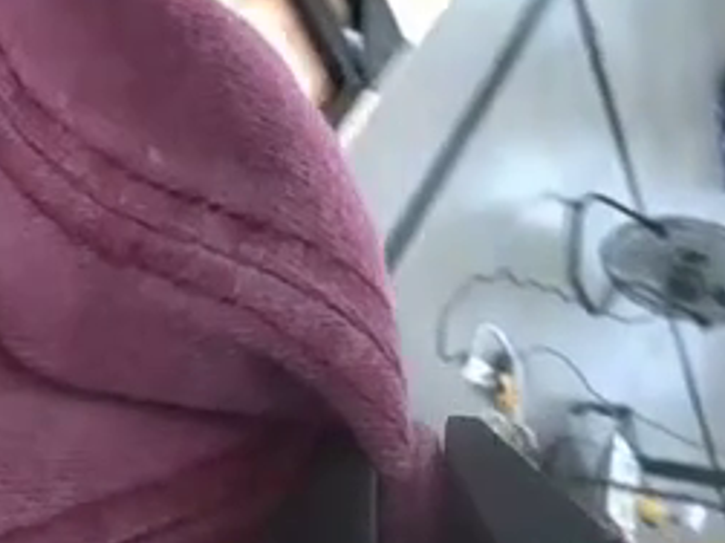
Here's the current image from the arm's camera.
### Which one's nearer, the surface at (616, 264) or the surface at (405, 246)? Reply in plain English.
That's the surface at (405, 246).

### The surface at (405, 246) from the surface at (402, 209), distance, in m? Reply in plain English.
It's about 0.10 metres.

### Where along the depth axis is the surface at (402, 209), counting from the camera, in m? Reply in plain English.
Close to 2.35 metres.

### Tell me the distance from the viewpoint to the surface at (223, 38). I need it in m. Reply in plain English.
It's about 0.11 metres away.

